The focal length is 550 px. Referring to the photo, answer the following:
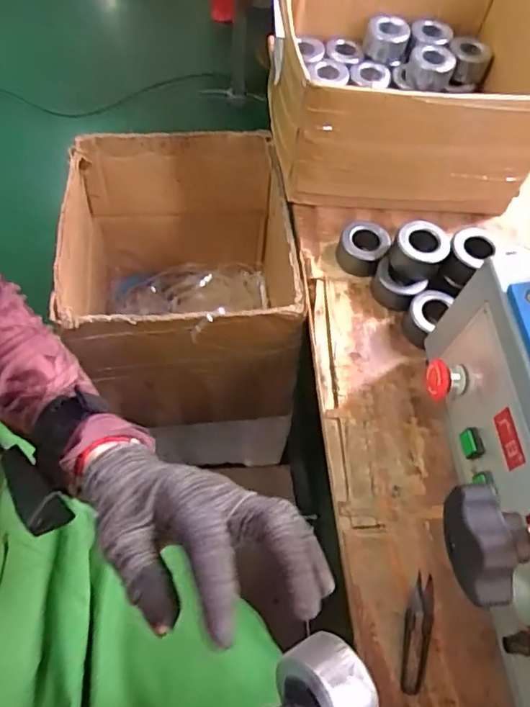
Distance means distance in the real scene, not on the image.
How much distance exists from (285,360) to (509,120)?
0.389 m

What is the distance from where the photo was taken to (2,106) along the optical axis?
1703mm

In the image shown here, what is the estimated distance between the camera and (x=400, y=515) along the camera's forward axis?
0.539 meters

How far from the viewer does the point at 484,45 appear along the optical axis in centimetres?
77.8

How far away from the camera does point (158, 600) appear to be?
28.0 cm

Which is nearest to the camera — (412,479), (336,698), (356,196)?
(336,698)

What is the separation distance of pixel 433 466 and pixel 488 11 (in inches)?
25.68

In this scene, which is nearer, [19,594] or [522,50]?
[19,594]

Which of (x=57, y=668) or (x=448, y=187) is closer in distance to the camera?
(x=57, y=668)

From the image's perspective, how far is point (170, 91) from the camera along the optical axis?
5.913 feet

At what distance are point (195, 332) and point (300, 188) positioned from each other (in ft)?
0.771

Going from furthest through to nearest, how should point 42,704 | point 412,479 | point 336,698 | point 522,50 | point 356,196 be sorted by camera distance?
point 522,50, point 356,196, point 412,479, point 42,704, point 336,698

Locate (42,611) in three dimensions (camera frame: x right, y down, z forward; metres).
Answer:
(-0.189, 0.220, 0.466)

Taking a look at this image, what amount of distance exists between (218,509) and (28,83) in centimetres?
199.9

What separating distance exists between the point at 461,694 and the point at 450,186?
0.547 m

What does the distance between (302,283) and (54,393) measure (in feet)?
1.187

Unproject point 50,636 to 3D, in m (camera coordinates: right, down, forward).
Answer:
(-0.179, 0.236, 0.456)

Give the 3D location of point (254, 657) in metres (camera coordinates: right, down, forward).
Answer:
(-0.009, 0.267, 0.480)

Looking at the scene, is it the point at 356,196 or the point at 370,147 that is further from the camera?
the point at 356,196

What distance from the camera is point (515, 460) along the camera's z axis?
1.433 feet

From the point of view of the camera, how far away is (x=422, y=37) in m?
0.799

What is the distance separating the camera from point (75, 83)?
1893 mm

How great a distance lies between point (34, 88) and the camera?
6.038ft
